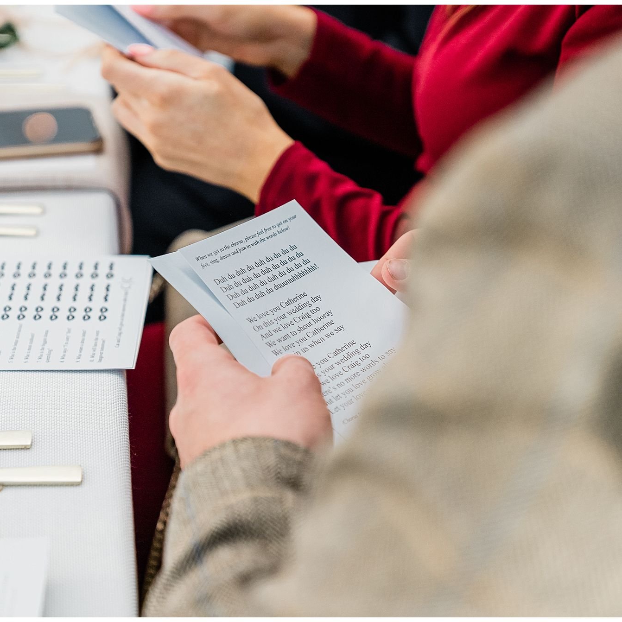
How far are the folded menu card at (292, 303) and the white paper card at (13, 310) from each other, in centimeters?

20.2 cm

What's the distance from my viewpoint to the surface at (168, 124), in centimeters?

94.7 cm

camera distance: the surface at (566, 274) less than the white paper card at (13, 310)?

yes

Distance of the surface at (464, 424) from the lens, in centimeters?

45.9 cm

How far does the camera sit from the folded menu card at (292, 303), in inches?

27.4 in

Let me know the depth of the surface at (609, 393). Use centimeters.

45.7 cm

